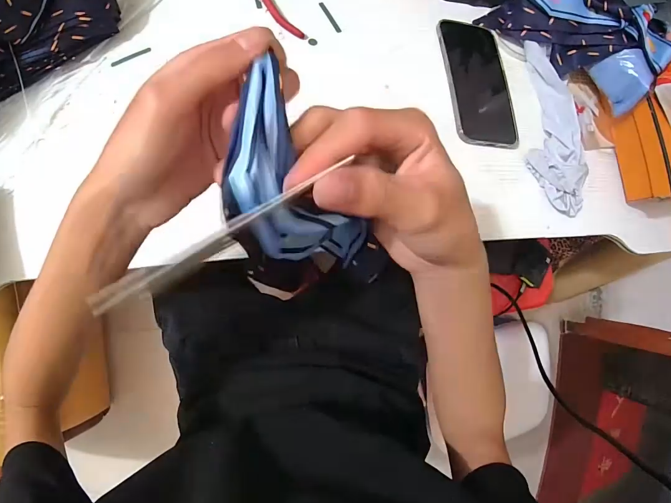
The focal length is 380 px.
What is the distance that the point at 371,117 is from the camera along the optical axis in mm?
170

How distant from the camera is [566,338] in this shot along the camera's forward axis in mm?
1179

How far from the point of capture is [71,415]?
92.7cm

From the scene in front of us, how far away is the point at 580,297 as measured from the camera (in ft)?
3.60

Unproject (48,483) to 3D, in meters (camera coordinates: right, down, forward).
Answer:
(-0.200, 0.169, 0.178)

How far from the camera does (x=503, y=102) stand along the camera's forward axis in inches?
15.75

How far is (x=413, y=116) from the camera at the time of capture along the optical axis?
7.31 inches

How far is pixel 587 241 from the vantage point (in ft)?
2.62

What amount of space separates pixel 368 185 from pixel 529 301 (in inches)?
25.67

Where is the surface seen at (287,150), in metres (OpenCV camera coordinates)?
(-0.020, -0.045, 0.167)

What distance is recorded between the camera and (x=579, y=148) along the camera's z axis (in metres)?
0.40

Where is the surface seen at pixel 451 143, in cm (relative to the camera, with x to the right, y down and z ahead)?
(13.0, -11.8, 39.5)

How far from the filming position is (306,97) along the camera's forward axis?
0.38 m
